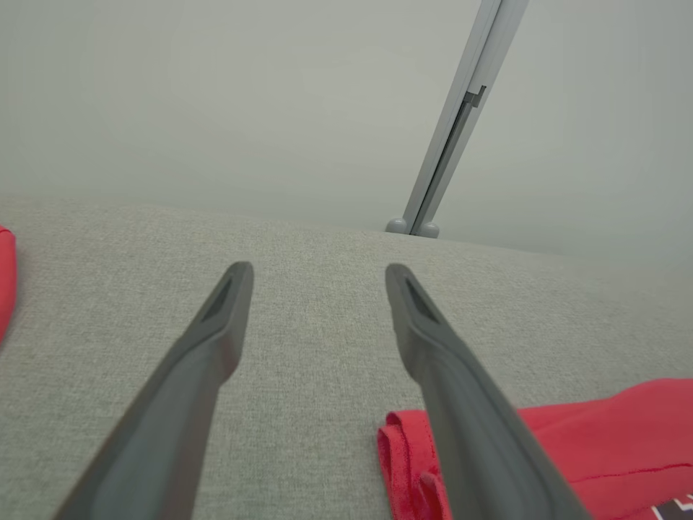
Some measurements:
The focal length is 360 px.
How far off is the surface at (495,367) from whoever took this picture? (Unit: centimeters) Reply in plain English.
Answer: 24.4 cm.
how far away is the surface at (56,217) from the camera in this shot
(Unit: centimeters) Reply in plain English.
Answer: The depth is 29.1 cm.
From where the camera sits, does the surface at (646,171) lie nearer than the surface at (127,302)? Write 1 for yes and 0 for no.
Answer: 0
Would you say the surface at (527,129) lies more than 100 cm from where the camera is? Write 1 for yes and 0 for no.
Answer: 0
